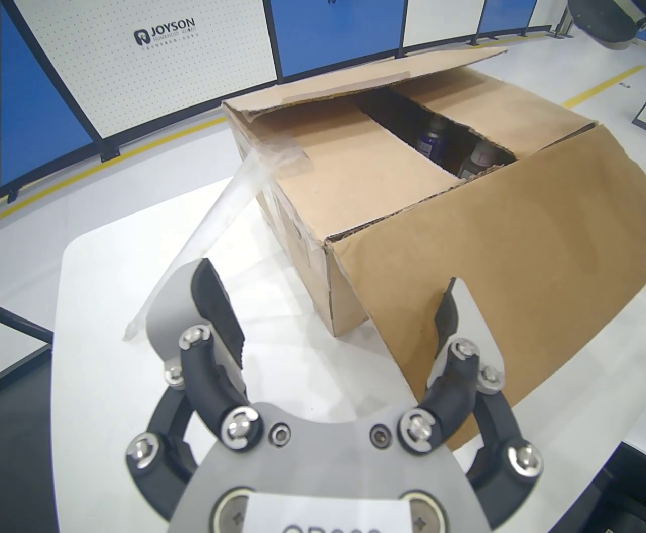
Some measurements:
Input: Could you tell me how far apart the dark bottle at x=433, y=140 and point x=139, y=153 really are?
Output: 224.1 centimeters
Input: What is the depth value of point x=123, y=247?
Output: 36.1 centimeters
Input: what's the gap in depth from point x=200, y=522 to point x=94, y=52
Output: 130.6 centimeters
